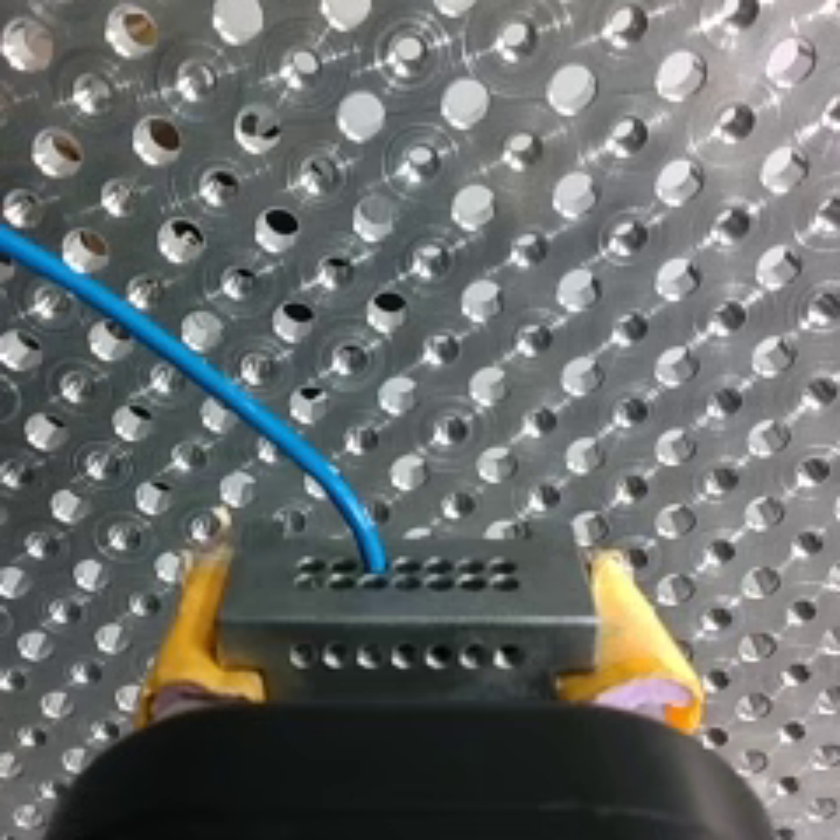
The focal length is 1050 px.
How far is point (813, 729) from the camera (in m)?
0.280
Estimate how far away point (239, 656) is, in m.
0.116
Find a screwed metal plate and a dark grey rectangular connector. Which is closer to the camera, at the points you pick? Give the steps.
Screwed metal plate: at (698, 267), depth ≈ 21.8 cm
Dark grey rectangular connector: at (460, 628), depth ≈ 11.4 cm
Depths: 11.4 < 21.8
Closer to the camera: dark grey rectangular connector
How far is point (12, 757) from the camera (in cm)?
29.4
